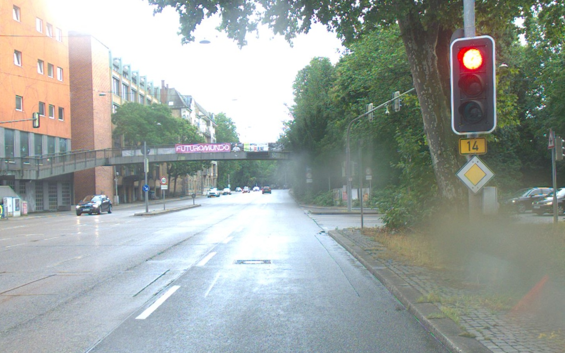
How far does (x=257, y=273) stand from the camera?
12.2 meters

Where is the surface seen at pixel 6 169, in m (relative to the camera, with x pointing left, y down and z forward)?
(24.20, -0.59, 58.93)

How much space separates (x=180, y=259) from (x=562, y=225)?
13473 millimetres

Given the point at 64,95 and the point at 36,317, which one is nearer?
the point at 36,317

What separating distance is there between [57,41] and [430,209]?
58244mm

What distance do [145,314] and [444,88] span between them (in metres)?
17.2

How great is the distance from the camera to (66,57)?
7181cm

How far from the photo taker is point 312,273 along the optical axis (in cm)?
1234

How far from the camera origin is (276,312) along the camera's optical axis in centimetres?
838

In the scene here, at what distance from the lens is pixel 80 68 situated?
77865 millimetres

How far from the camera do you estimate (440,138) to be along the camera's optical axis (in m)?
22.4

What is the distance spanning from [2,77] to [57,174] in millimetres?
9305

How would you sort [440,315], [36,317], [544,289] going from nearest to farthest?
[440,315]
[36,317]
[544,289]

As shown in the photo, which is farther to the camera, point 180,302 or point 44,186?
point 44,186

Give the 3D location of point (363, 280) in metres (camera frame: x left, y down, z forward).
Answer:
(-1.38, 1.69, 11.40)

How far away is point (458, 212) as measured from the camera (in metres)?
21.9

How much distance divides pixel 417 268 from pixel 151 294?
461cm

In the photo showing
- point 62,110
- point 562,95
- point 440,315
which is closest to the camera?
point 440,315

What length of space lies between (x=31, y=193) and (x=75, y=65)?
65.4 feet

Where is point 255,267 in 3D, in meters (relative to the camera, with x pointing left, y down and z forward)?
(0.53, 1.70, 13.19)

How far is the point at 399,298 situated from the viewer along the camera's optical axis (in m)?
9.55

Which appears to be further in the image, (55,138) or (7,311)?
(55,138)

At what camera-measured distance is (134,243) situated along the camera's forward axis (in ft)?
66.5
